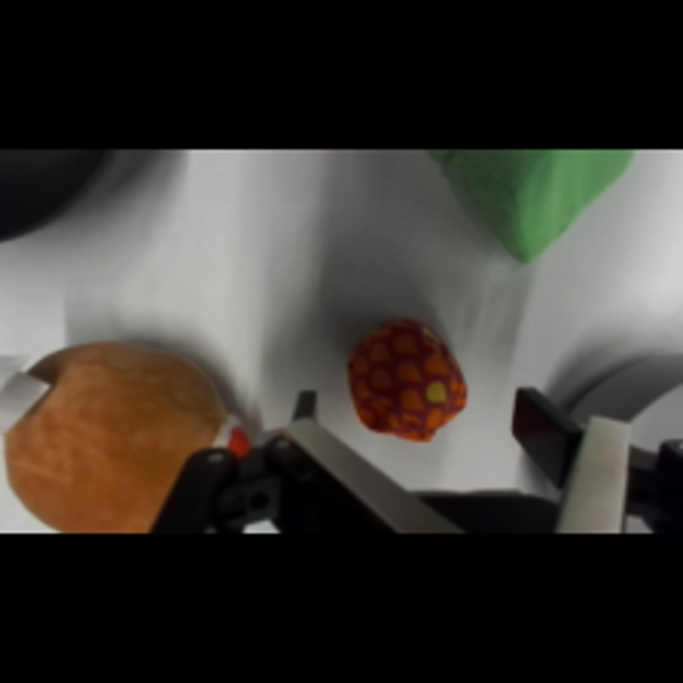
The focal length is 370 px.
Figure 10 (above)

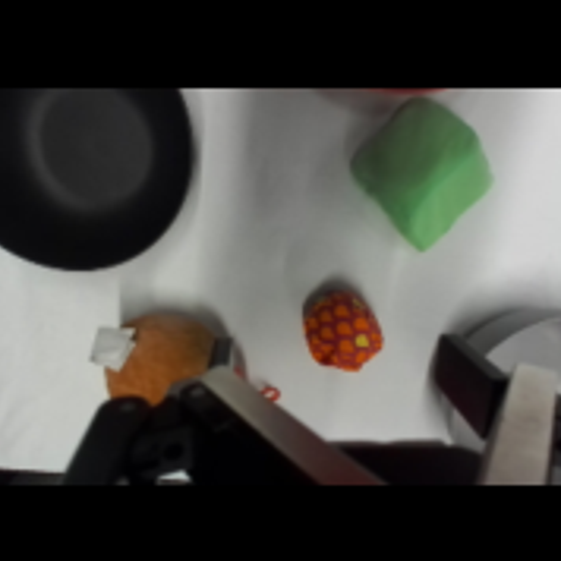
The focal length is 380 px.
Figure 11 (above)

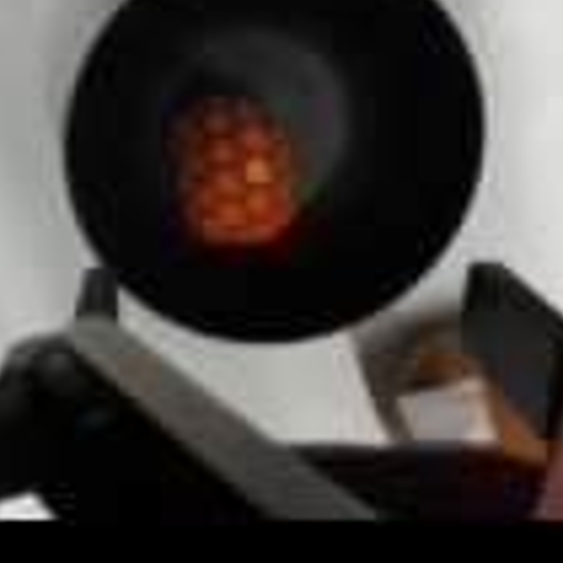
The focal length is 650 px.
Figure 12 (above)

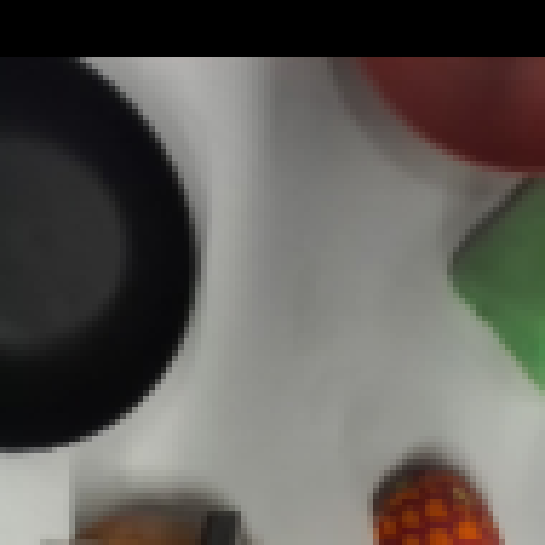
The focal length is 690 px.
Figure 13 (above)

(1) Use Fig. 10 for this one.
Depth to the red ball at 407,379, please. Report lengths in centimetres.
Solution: 18.5
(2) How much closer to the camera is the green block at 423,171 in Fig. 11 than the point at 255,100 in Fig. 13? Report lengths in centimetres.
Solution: 6.6
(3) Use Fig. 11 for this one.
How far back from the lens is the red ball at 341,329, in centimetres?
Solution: 31.3
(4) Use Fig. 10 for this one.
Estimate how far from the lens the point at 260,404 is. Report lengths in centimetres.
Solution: 23.9
